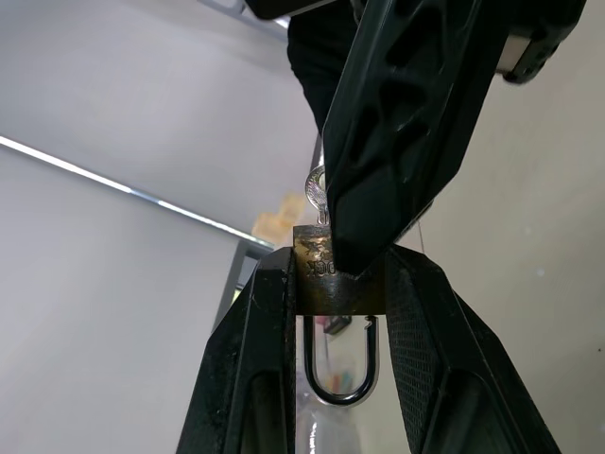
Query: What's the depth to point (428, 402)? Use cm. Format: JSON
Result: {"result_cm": 6.2}
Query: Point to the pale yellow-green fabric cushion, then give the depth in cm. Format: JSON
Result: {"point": null, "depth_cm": null}
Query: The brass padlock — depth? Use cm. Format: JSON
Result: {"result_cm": 9.2}
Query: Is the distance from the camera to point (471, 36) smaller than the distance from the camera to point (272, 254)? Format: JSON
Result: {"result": true}
